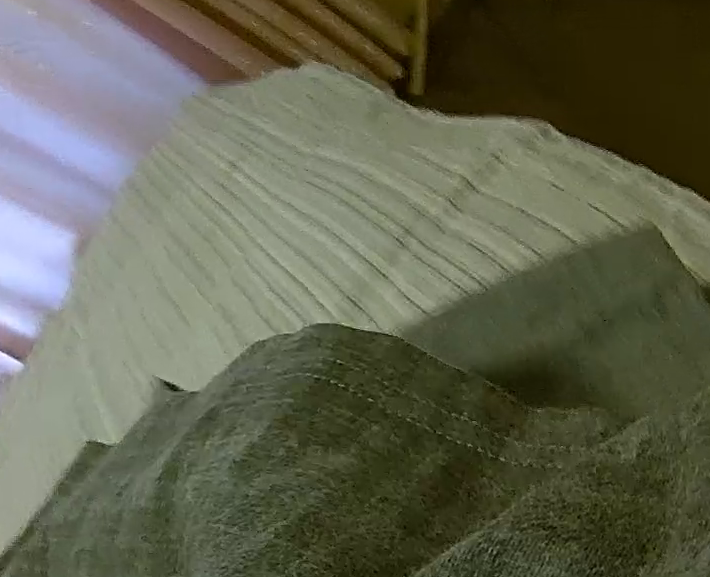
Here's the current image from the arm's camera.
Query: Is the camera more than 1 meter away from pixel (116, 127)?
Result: Yes.
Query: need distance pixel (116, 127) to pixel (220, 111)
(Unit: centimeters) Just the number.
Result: 73.6
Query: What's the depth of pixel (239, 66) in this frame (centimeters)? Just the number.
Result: 171.4
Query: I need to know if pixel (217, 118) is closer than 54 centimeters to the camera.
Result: No.
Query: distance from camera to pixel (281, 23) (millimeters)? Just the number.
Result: 1713
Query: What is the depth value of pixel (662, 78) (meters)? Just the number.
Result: 1.318
